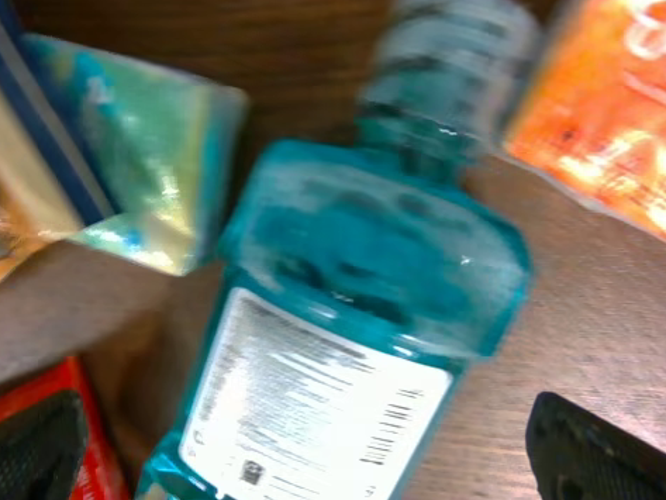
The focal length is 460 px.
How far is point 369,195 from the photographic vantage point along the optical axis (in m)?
0.101

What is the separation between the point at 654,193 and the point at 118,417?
17.8 cm

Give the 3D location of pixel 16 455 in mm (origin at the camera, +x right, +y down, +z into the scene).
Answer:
(-51, 33, 70)

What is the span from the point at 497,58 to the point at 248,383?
95mm

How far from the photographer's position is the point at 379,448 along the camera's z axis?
10.8cm

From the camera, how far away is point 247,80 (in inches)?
5.32

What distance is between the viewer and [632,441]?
0.243 ft

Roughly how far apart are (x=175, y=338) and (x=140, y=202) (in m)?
0.061

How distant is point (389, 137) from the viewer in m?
0.110

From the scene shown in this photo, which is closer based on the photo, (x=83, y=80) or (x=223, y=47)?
(x=83, y=80)

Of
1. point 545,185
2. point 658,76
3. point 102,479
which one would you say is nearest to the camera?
point 658,76

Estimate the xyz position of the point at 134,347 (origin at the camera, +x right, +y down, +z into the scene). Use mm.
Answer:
(-71, 35, 158)

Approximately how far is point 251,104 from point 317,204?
0.052 metres

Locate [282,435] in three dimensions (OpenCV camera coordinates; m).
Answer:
(-0.012, 0.045, 0.110)

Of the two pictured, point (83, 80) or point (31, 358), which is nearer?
point (83, 80)

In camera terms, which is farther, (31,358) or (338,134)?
(31,358)

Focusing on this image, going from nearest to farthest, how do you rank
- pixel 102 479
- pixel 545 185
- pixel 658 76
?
1. pixel 658 76
2. pixel 545 185
3. pixel 102 479

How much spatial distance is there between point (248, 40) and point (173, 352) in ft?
0.345

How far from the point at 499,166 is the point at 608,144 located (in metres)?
0.033

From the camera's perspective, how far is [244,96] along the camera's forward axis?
136 millimetres

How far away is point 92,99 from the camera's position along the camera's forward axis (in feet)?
0.352

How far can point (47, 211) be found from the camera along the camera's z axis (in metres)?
0.108

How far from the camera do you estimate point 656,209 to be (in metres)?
0.103
